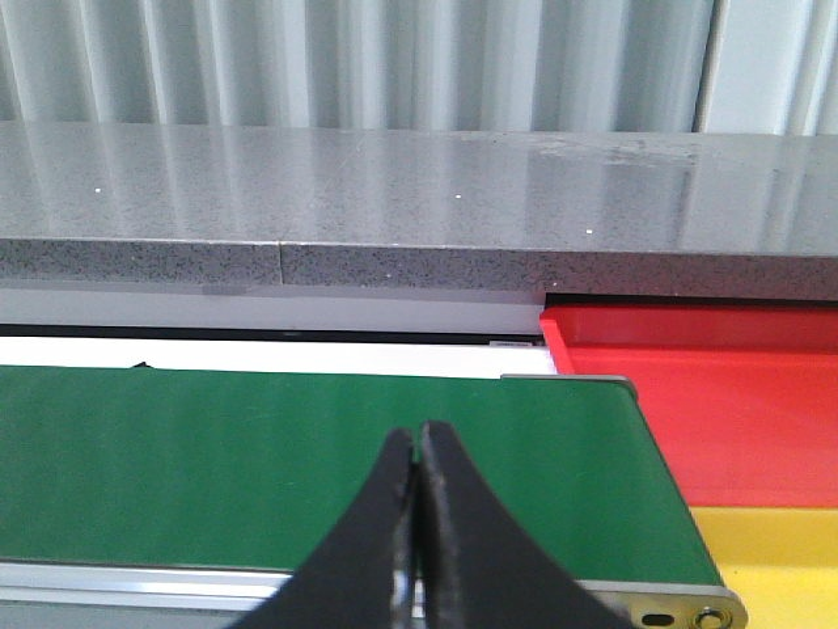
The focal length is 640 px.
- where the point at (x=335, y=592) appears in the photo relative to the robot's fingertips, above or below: below
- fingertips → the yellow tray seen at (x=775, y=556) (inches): 11.9
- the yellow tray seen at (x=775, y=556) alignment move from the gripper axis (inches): right by 7.1 and down by 6.7
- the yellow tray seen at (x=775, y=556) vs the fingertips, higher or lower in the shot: lower
